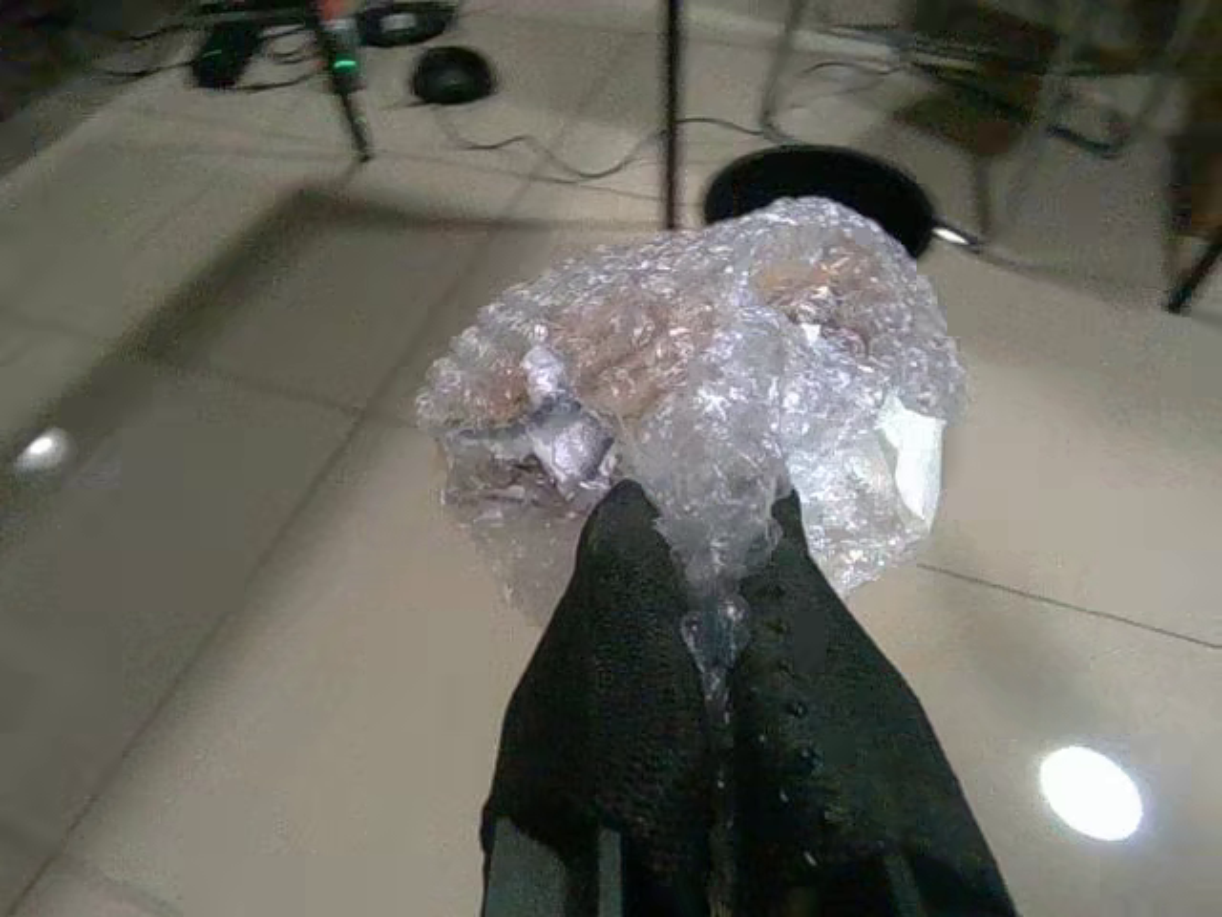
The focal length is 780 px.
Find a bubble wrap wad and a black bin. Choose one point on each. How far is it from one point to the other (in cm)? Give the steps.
Bubble wrap wad: at (749, 358), depth ≈ 10.5 cm
Black bin: at (753, 172), depth ≈ 86.2 cm
Offset in the image plane ≈ 32.9 cm
Depth offset = 86.2 - 10.5 = 75.7 cm
Straight-line distance = sqrt(offset in the image plane^2 + depth offset^2) = sqrt(32.9^2 + 75.7^2) = 82.5 cm
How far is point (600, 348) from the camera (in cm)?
11.3
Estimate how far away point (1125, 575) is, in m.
0.82
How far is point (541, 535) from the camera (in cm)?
12.1
